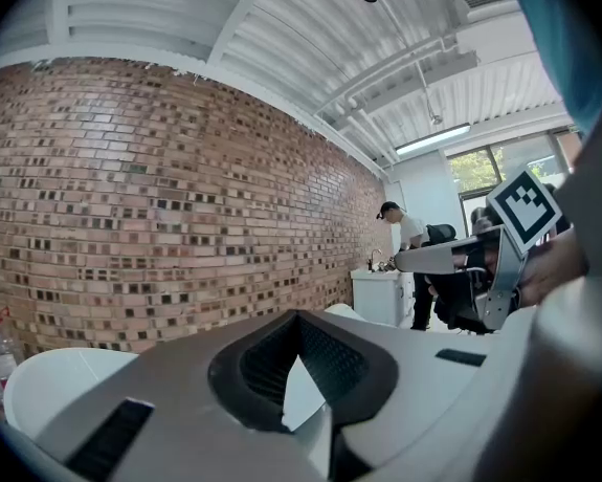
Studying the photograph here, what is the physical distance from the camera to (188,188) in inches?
29.10

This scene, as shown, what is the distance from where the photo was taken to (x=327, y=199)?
5.273 feet

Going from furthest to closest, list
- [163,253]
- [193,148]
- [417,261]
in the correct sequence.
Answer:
[193,148] → [163,253] → [417,261]

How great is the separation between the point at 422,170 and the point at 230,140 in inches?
134.24

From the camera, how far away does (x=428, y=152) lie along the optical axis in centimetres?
238.2

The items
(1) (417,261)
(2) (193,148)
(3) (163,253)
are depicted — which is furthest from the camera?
(2) (193,148)

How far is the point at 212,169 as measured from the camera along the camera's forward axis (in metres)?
0.832

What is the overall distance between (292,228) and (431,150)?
3.236 metres

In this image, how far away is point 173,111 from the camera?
2.073ft

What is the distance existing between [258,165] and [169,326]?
1168 mm

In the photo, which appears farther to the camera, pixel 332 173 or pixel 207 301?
pixel 332 173

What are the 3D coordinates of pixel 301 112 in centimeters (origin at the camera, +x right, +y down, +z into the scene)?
(1.5, -144.1, 145.3)

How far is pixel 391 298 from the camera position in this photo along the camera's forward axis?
4.842 ft

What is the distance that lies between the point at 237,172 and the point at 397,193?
3.199m

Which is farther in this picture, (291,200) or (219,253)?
(291,200)

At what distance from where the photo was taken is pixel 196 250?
75.8cm

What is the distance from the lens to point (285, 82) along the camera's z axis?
49.96 inches

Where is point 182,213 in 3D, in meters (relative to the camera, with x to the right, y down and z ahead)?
(-0.636, -0.139, 0.715)

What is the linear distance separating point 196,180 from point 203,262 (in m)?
0.475

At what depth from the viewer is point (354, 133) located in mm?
2260

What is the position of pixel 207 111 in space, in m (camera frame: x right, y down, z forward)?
(-0.655, -0.904, 0.794)

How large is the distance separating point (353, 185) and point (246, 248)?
175.0cm
